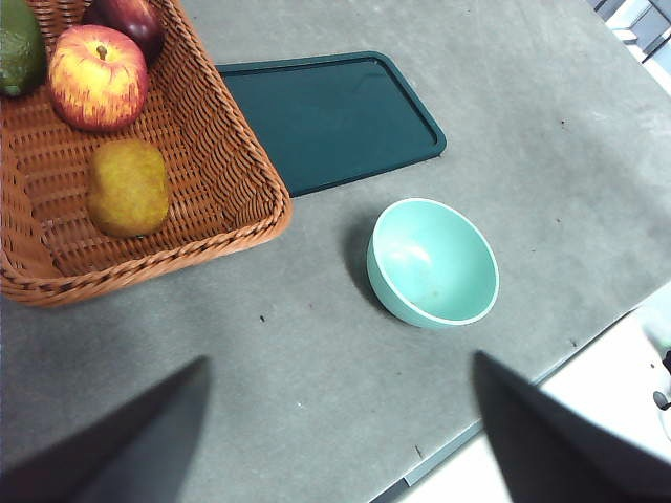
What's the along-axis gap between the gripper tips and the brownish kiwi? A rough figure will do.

211 millimeters.

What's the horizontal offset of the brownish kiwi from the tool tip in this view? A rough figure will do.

146 millimeters to the left.

